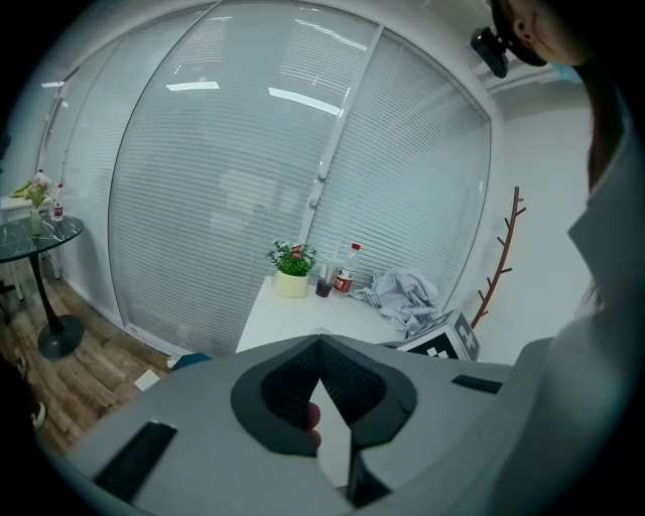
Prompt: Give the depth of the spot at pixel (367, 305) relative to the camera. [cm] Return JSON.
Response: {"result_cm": 61.1}

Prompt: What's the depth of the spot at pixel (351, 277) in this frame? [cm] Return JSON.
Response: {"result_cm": 58.3}

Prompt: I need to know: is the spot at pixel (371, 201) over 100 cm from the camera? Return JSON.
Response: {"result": false}

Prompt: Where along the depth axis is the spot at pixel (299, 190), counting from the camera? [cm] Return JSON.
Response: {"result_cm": 55.2}

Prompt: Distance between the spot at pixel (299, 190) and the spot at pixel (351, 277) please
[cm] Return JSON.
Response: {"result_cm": 39.1}

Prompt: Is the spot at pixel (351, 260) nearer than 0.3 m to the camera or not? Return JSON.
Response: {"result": false}

